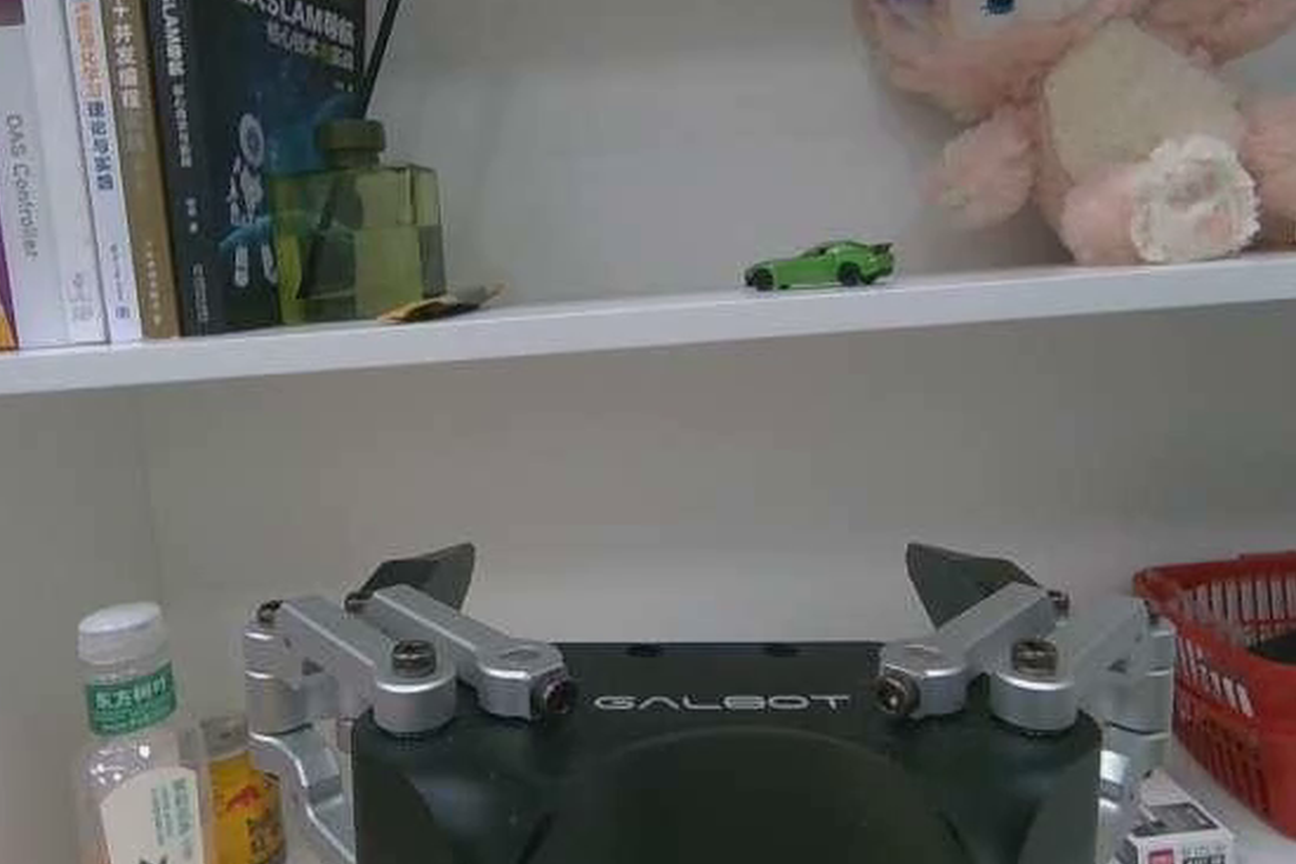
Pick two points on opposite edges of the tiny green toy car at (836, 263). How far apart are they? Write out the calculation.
Actual span ≈ 7.8 cm
Edges: (747, 269), (893, 260)
Apparent span = sqrt((893 - 747)^2 + (269 - 260)^2) = 146 px
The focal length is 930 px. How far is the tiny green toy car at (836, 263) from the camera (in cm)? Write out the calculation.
Depth = focal length * actual span / apparent span = 930 * 7.8 / 146 = 49.7 cm
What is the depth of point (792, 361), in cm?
67.3
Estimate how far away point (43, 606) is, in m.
0.564
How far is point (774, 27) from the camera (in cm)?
65.1
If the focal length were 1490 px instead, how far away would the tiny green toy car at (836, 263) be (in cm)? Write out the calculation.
Depth = focal length * actual span / apparent span = 1490 * 7.8 / 146 = 79.6 cm
